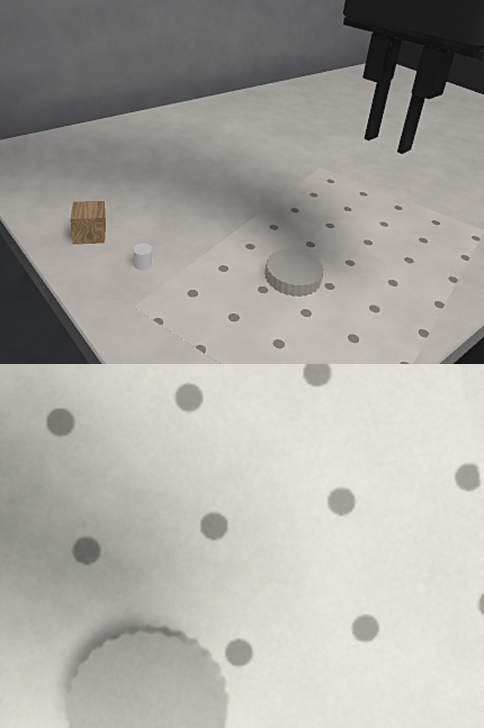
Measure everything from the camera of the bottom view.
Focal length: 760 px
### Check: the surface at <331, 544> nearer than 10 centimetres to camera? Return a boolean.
false

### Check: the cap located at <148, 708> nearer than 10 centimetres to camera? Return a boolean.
false

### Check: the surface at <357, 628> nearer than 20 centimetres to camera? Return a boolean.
false

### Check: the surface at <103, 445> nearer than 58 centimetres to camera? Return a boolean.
true

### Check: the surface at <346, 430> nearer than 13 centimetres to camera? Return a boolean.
false

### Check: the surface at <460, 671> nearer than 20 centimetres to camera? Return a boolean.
false

